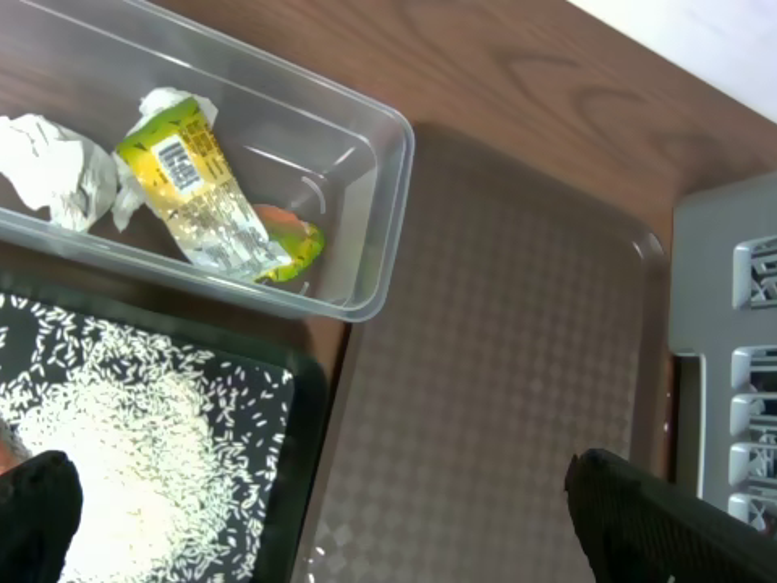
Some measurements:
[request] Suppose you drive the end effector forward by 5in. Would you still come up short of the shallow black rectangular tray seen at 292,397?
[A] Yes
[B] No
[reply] [A]
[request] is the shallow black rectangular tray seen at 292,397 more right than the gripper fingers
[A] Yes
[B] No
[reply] [B]
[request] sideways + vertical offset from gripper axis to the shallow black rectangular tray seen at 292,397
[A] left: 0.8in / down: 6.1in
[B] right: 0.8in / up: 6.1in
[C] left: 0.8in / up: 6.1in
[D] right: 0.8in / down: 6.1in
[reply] [A]
